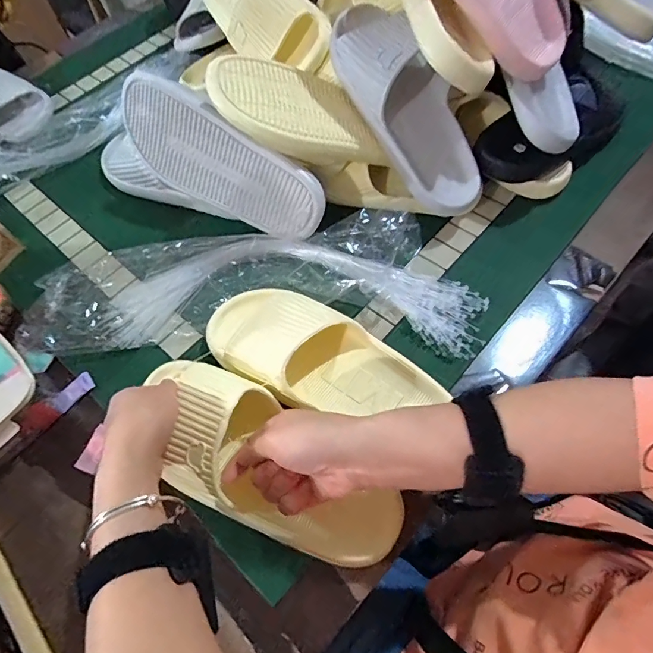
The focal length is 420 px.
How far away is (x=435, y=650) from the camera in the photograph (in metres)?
0.341

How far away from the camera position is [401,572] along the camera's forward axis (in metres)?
0.491

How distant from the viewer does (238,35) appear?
1.790 feet

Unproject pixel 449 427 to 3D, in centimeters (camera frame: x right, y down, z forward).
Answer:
(8.0, 6.5, 27.5)

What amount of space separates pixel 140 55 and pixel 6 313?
0.535 meters

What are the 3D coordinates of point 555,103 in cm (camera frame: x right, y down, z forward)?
(25.1, -24.5, 47.2)

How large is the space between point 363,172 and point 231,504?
1.253 feet

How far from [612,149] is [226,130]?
47.7 centimetres

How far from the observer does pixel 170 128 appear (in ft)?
1.570

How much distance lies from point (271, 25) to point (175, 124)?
0.609 feet

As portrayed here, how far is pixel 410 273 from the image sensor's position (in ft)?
1.545

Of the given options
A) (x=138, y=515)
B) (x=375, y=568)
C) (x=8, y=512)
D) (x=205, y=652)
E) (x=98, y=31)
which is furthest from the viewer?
(x=98, y=31)

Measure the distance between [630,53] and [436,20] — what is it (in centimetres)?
42.0

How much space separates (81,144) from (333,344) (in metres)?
0.509

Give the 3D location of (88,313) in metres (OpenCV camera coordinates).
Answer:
(-0.261, -0.014, 0.462)

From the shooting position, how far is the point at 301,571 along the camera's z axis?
0.345 metres

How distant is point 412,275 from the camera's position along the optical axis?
46.7 centimetres

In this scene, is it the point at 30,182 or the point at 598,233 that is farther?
the point at 30,182

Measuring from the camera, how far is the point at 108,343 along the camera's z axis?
44.9 centimetres

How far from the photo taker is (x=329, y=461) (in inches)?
10.99

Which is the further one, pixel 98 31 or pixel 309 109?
pixel 98 31

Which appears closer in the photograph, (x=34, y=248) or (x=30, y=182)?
(x=34, y=248)

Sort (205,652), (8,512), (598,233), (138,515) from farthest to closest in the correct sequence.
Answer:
1. (598,233)
2. (8,512)
3. (138,515)
4. (205,652)
